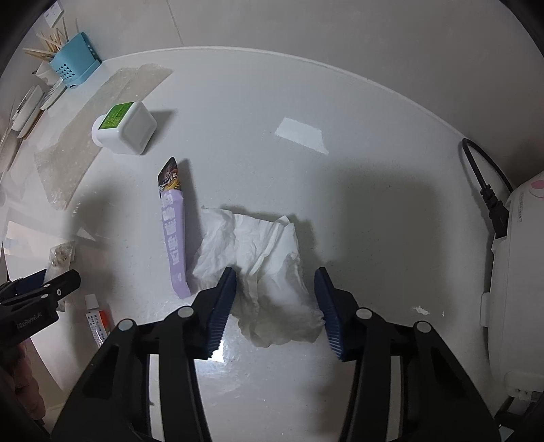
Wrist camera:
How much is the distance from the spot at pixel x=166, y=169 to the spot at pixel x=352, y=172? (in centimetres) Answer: 14cm.
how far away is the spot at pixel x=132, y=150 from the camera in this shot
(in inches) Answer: 6in.
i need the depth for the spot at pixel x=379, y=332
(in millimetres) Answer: 63mm.
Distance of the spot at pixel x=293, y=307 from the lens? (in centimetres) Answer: 10cm.
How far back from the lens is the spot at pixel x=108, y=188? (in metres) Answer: 0.15m.
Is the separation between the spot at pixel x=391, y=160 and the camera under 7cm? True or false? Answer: False.
